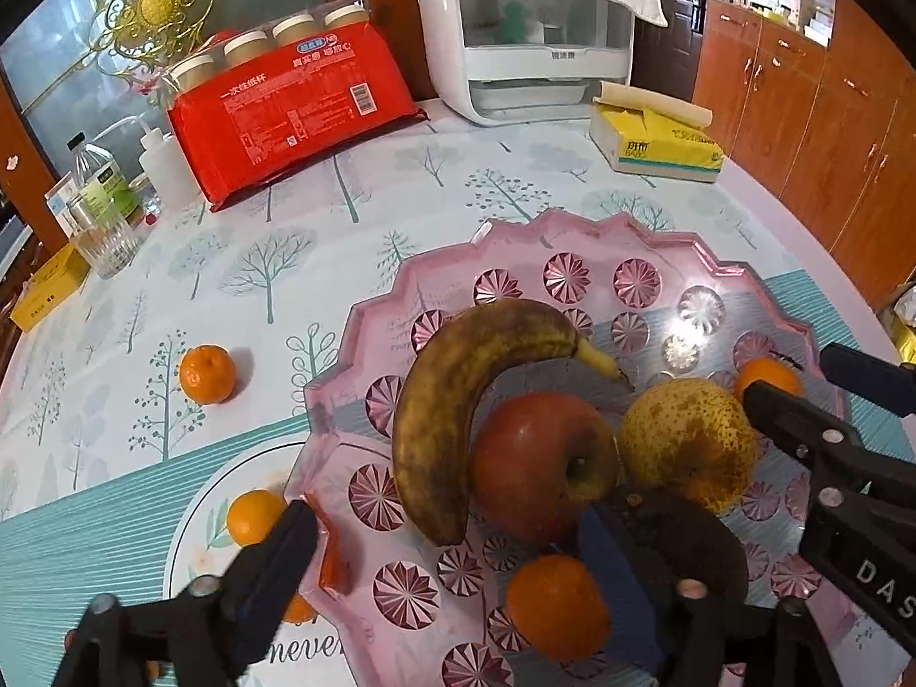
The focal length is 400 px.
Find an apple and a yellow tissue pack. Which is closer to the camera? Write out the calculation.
Apple: pixel (544, 455), depth: about 14.5 cm
Yellow tissue pack: pixel (634, 141), depth: about 29.9 cm
Depths: 14.5 < 29.9
Answer: apple
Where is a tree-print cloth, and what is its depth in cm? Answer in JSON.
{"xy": [264, 277], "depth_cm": 30.4}
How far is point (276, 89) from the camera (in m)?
0.31
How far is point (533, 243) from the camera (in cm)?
20.3
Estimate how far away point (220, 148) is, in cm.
32.4
